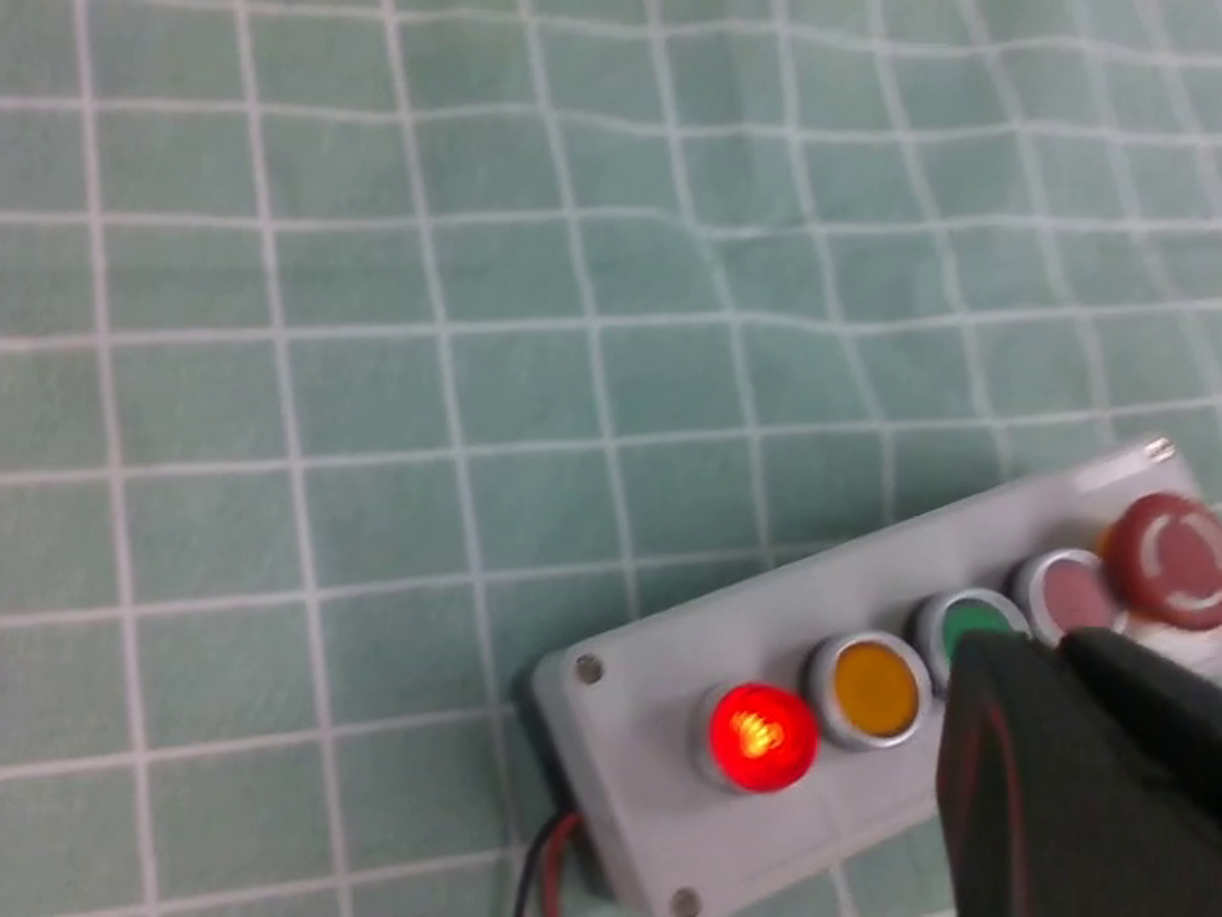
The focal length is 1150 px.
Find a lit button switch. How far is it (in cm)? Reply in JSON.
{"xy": [762, 738], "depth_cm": 25.9}
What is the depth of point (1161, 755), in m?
0.09
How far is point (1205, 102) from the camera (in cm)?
47.7
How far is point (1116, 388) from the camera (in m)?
0.42
